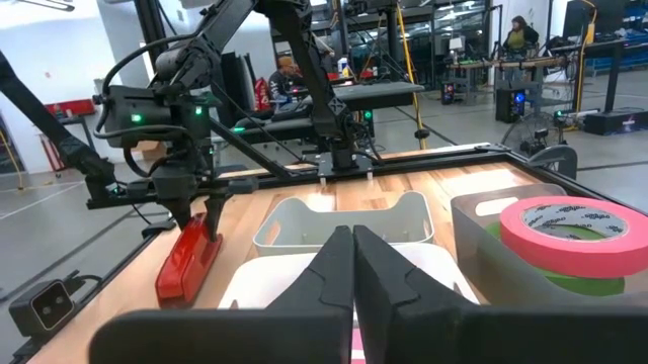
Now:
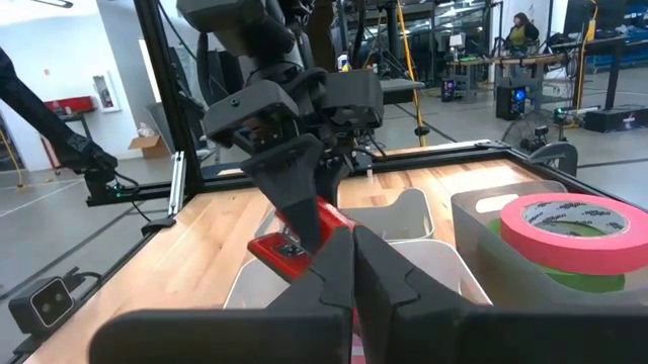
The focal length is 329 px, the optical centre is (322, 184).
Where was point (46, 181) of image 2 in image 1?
[46, 183]
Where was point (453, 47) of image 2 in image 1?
[452, 50]
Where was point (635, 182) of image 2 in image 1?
[635, 185]
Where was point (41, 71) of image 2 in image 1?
[42, 73]
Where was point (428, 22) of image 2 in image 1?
[428, 25]
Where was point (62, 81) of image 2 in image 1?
[63, 84]
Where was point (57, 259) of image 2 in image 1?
[57, 262]
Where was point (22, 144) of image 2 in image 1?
[23, 146]
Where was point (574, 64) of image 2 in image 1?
[574, 67]
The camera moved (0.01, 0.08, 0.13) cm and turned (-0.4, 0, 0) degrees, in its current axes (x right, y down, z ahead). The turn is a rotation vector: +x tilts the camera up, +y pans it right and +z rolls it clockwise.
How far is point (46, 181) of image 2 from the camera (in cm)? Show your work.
Match in image 1: (46, 183)
Lens distortion: small
With the camera's turn undone = (46, 183) rotated by (0.4, 0, 0) degrees = (46, 181)
Shift in x = 46 - 46 = 0 px, too small to triangulate
Estimated depth ~ 451.6 cm
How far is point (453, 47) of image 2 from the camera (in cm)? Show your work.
Match in image 1: (452, 50)
Lens distortion: small
With the camera's turn undone = (452, 50) rotated by (0.4, 0, 0) degrees = (452, 47)
Shift in x = 452 - 453 = -1 px, too small to triangulate
Estimated depth ~ 485.0 cm
